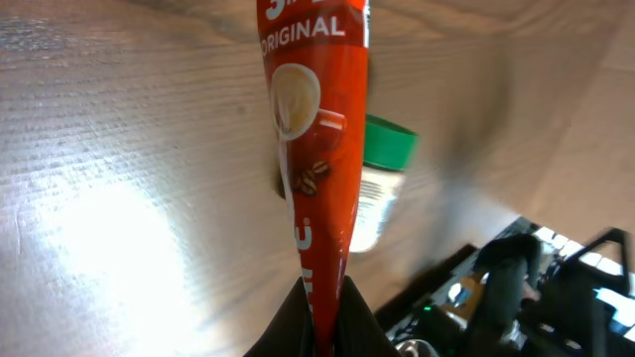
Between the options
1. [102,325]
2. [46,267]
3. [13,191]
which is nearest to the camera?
[13,191]

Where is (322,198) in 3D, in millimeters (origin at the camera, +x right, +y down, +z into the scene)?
(1, 4, 68)

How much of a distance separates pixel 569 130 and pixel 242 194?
833 mm

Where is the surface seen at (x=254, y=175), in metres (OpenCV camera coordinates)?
(-0.044, -0.003, 0.219)

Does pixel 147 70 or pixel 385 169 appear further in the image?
pixel 385 169

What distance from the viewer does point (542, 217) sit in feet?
2.769

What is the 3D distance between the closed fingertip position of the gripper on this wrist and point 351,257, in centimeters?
27.0

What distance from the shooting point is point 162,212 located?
0.186 meters

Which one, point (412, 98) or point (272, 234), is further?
point (412, 98)

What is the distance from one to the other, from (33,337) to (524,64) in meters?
0.569

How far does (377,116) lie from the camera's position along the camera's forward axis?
0.278 meters

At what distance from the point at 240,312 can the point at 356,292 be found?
0.223 meters

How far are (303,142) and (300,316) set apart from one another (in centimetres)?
3.7

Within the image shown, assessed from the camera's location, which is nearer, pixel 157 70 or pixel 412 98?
pixel 157 70

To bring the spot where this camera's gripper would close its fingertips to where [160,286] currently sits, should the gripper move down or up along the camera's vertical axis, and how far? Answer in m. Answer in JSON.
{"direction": "down", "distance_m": 0.036}

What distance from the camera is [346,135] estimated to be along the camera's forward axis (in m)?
0.067

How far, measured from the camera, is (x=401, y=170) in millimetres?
203

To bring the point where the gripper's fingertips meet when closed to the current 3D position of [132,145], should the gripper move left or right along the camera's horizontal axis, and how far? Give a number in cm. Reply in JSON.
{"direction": "left", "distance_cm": 9.2}

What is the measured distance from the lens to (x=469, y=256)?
64.2 cm

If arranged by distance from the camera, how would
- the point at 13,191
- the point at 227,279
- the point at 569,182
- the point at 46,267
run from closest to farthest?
1. the point at 13,191
2. the point at 46,267
3. the point at 227,279
4. the point at 569,182

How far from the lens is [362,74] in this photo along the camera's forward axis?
67 mm

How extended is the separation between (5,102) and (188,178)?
8.3 cm

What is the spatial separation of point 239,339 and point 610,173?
84.7 centimetres

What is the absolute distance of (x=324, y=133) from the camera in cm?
6.5

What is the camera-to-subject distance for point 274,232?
0.841 feet

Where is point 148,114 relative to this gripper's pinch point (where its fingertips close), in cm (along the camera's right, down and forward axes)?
(-8.4, -6.5, 6.3)

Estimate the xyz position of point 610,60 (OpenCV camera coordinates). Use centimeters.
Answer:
(59.7, -24.2, 65.6)
